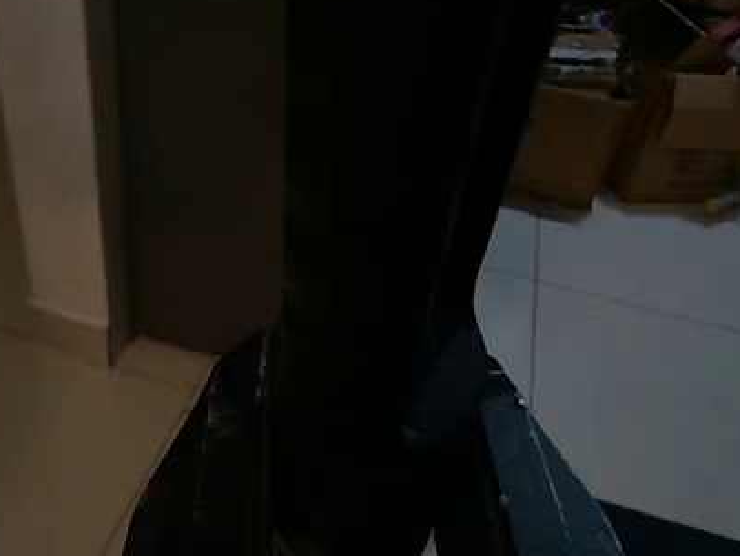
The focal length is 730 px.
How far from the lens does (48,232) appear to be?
101.7cm

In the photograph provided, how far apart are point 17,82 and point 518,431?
966mm

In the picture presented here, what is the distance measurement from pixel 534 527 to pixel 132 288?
1.152 meters

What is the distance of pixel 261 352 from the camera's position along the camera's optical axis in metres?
0.089

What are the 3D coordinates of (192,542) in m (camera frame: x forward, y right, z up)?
(0.068, -0.017, -0.025)

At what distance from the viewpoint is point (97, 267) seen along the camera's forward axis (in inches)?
40.79

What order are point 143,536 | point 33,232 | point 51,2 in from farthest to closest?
1. point 33,232
2. point 51,2
3. point 143,536

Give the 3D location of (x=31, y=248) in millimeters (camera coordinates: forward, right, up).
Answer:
(1044, -506, 44)

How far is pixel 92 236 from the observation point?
1.002 metres

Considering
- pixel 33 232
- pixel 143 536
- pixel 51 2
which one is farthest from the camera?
pixel 33 232

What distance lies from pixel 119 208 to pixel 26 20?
0.949 ft

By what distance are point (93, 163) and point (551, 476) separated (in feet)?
3.126

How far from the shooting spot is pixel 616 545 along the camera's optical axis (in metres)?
0.072

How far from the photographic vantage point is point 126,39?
901 millimetres

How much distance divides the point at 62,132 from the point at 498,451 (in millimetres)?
955

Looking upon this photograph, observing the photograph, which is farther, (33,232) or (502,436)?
(33,232)

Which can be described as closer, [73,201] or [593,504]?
[593,504]

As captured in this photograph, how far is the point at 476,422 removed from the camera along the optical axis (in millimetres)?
81

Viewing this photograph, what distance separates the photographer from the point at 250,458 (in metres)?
0.079

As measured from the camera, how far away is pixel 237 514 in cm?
7.1

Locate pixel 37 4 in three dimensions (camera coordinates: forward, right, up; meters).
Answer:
(0.823, -0.396, 0.326)

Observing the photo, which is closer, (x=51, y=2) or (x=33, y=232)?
(x=51, y=2)
